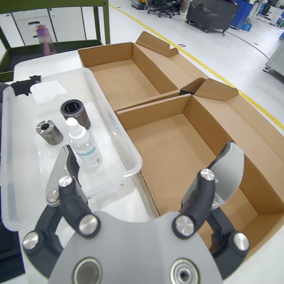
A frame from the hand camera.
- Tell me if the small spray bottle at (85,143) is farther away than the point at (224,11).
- no
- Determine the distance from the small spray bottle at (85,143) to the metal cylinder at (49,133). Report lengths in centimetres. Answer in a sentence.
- The small spray bottle at (85,143) and the metal cylinder at (49,133) are 12.8 centimetres apart.
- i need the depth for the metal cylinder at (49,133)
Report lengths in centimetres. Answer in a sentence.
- The depth of the metal cylinder at (49,133) is 27.7 centimetres.
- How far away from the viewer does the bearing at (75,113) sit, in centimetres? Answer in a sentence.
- Looking through the camera, the bearing at (75,113) is about 27.8 centimetres away.
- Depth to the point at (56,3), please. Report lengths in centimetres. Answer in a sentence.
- The range from the camera to the point at (56,3) is 49.3 centimetres.
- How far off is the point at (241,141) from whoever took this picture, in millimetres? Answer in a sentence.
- The depth of the point at (241,141) is 286 millimetres.
